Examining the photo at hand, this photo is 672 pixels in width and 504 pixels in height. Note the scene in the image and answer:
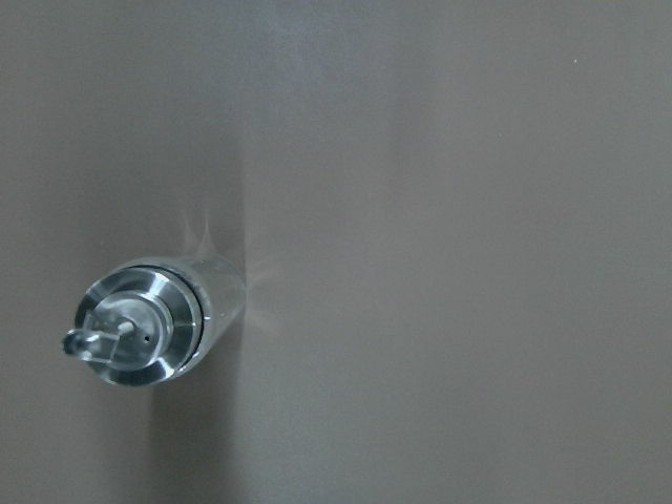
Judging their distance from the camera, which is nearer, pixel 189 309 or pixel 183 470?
pixel 189 309

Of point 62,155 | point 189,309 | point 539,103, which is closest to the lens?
point 189,309

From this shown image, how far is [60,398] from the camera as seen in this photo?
362 millimetres

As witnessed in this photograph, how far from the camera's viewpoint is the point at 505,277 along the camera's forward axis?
1.291ft

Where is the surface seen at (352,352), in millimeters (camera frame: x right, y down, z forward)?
(12, 80, 383)

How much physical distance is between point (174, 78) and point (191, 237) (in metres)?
0.121

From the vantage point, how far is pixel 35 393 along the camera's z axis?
0.360 meters

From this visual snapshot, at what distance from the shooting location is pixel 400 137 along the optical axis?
383mm

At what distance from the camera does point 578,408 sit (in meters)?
0.401

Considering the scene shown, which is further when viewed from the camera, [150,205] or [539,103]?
[539,103]

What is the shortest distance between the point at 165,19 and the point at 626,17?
1.216ft

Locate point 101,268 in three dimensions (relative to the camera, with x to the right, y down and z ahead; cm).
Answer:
(-17.7, 1.3, 36.3)

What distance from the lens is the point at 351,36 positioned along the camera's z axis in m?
0.378

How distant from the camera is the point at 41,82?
1.171ft

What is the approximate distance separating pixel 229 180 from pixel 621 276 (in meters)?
0.329

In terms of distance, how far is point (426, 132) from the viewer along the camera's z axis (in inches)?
15.18

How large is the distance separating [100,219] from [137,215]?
27mm

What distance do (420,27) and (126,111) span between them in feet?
0.773

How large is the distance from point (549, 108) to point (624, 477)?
314 mm

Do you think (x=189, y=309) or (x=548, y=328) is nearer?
(x=189, y=309)

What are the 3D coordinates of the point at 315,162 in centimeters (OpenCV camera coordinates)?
(-1.7, -6.9, 37.7)

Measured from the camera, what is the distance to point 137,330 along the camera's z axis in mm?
201

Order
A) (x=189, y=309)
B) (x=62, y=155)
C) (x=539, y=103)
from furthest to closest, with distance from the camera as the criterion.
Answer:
1. (x=539, y=103)
2. (x=62, y=155)
3. (x=189, y=309)
